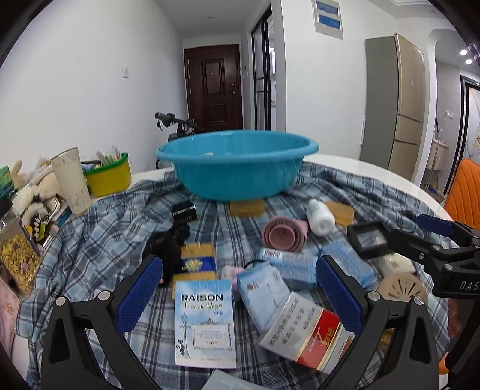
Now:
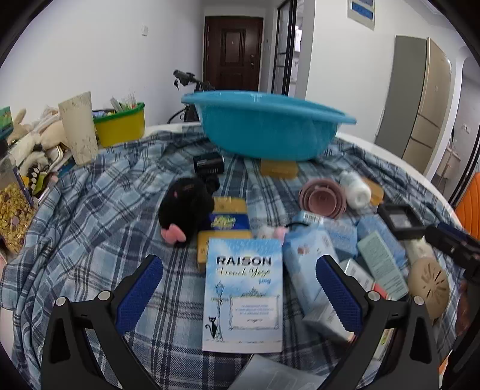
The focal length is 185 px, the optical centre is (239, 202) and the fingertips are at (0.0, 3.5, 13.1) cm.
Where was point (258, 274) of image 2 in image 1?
[212, 307]
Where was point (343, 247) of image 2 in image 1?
[300, 278]
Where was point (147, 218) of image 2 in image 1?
[134, 265]
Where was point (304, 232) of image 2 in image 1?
[254, 270]
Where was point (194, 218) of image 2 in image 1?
[167, 264]
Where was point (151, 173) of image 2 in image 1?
[137, 224]
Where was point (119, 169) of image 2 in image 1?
[110, 222]
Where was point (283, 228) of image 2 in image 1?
[239, 268]
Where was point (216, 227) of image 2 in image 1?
[186, 270]
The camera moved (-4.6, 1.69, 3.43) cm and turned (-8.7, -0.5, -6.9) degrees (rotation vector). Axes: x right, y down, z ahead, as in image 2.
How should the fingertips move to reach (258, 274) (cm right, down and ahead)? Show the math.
In image 1: (212, 307)
Lens distortion: too large to triangulate
Depth ≈ 12.4 cm
Right of the camera ≈ 1.3 cm
Down from the camera ≈ 5.1 cm
Offset = (right, down, depth) − fingertips = (1.3, 5.1, 12.4) − (0.0, 3.5, 13.1) = (1.3, 1.6, -0.7) cm
Between the fingers? maybe
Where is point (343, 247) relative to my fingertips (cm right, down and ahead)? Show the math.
In image 1: (300, 278)
Lens distortion: too large to triangulate
Depth ≈ 16.5 cm
Right of the camera ≈ 10.6 cm
Down from the camera ≈ 4.7 cm
Offset = (right, down, depth) − fingertips = (10.6, 4.7, 16.5) − (0.0, 3.5, 13.1) = (10.6, 1.2, 3.4) cm
Between the fingers? no
